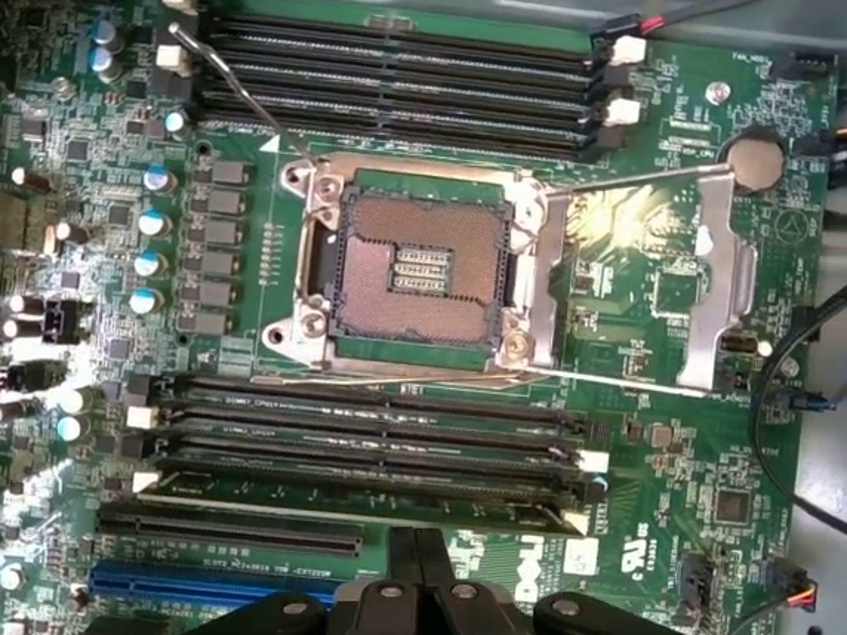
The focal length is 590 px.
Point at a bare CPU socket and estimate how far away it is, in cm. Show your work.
Pixel: (410, 273)
Endpoints: (338, 262), (504, 276)
Span in pixels = sqrt((504 - 338)**2 + (276 - 262)**2) = 167 px
Physical span ~ 5.8 cm
Depth = focal length * physical span / span in pixels = 590 * 5.8 / 167 = 20.5 cm
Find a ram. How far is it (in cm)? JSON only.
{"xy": [359, 496], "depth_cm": 19.1}
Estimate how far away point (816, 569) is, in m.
0.22
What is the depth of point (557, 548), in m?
0.21
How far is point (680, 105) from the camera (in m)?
0.21
